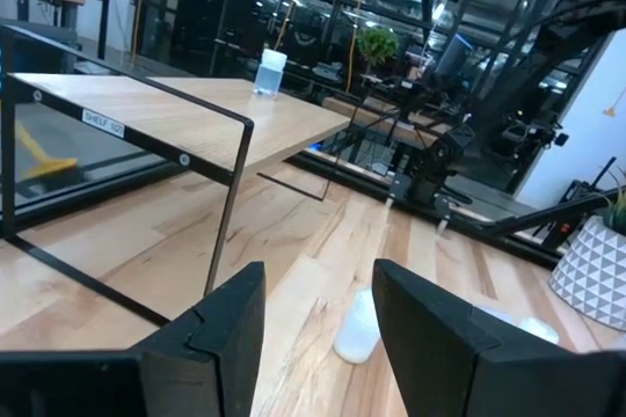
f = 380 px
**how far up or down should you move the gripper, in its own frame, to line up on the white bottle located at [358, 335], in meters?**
For the arm to point straight at the white bottle located at [358, 335], its up/down shift in the tool frame is 0.151 m down.

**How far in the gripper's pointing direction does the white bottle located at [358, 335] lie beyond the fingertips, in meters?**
Only counting the approach direction, the white bottle located at [358, 335] is forward of the fingertip plane by 0.167 m.

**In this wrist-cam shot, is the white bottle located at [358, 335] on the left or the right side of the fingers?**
Aligning the TCP with the white bottle located at [358, 335] requires a shift to the right.

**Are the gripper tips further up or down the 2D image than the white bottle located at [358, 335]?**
In the 2D image, the gripper tips appear further up.

